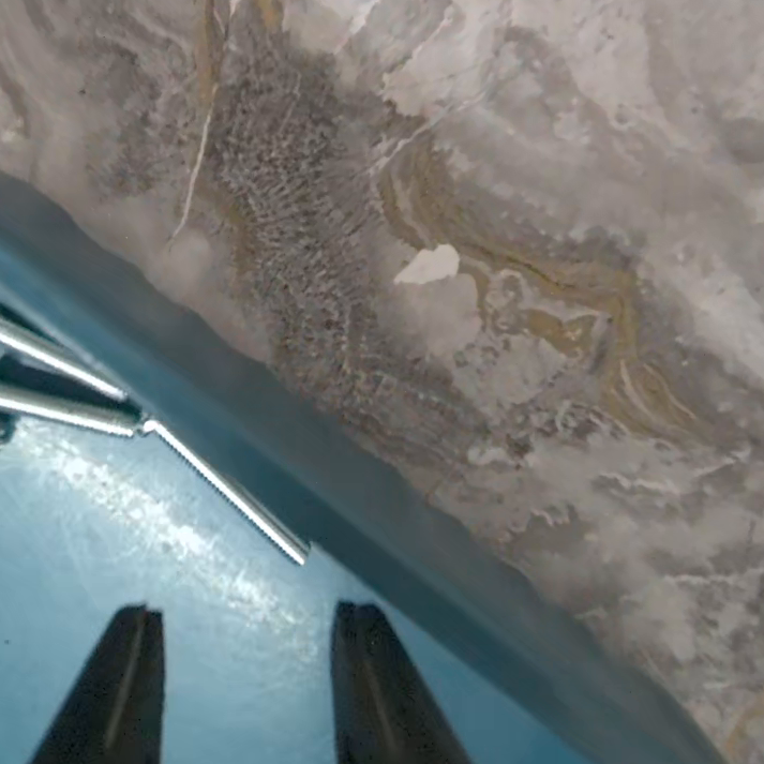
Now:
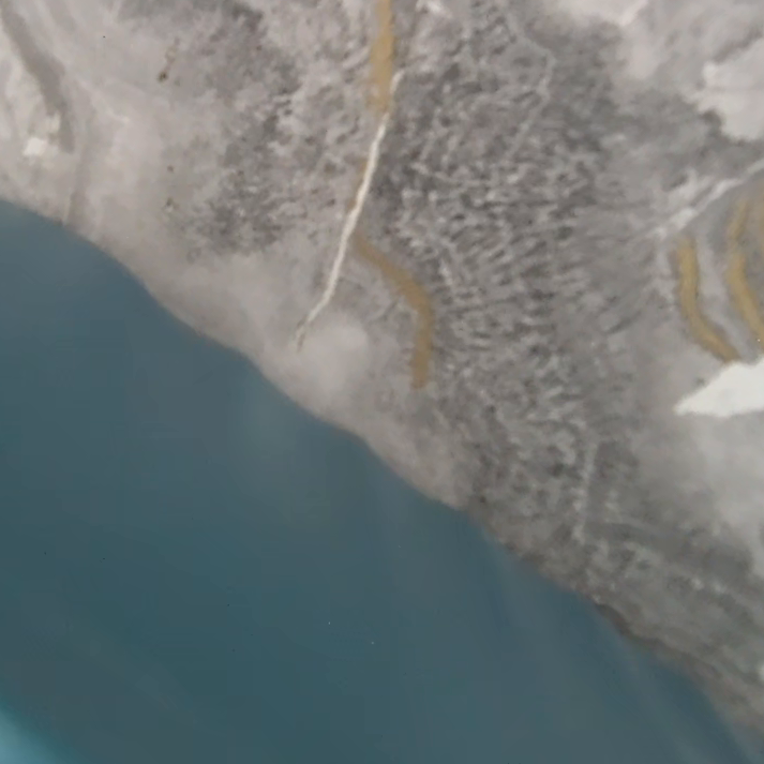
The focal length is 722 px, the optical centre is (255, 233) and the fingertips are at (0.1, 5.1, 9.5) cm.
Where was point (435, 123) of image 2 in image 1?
[238, 113]
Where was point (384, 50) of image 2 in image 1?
[206, 72]
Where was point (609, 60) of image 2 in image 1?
[330, 73]
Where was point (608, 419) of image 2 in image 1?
[354, 289]
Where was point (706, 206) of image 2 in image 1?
[394, 155]
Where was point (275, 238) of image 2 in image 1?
[151, 186]
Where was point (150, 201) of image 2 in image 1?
[76, 167]
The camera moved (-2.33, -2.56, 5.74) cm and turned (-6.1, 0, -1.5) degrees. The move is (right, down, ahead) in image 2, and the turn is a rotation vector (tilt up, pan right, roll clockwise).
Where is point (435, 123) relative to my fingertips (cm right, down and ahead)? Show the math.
In image 1: (238, 113)
Lens distortion: small
Corrected for the turn = (238, 113) rotated by (6.1, 0, 1.5) degrees = (242, 32)
Parallax in x = 242 − 435 = -193 px
Pixels from centre = 242 − 255 = -13 px
Depth = (focal length × move right − pixels from centre × move ahead) / parallax = (722 × (-2.33) − (-13) × 5.74) / (-193) = (-1682.26 − (-74.62)) / (-193) = -1607.64 / (-193) = 8.3 cm
Right of the camera = (x − centre x) × depth / focal length = (435 − 255) × 8.3 / 722 = 2.1 cm
Down from the camera = (y − centre y) × depth / focal length = (123 − 233) × 8.3 / 722 = -1.3 cm
From the fingertips = (right, down, depth) − fingertips = (2.1, -1.3, 8.3) − (0.1, 5.1, 9.5) = (2.0, -6.4, -1.2) cm
Between the fingers? no
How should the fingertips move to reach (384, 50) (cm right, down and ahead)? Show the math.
In image 1: (206, 72)
Lens distortion: small
Corrected for the turn = (206, 72) rotated by (6.1, 0, 1.5) degrees = (210, -12)
Parallax in x = 210 − 384 = -174 px
Pixels from centre = 210 − 255 = -45 px
Depth = (focal length × move right − pixels from centre × move ahead) / parallax = (722 × (-2.33) − (-45) × 5.74) / (-174) = (-1682.26 − (-258.3)) / (-174) = -1423.96 / (-174) = 8.2 cm
Right of the camera ≈ 1.5 cm
Down from the camera ≈ -1.9 cm
From the fingertips = (right, down, depth) − fingertips = (1.5, -1.9, 8.2) − (0.1, 5.1, 9.5) = (1.4, -7.0, -1.3) cm
Between the fingers? no
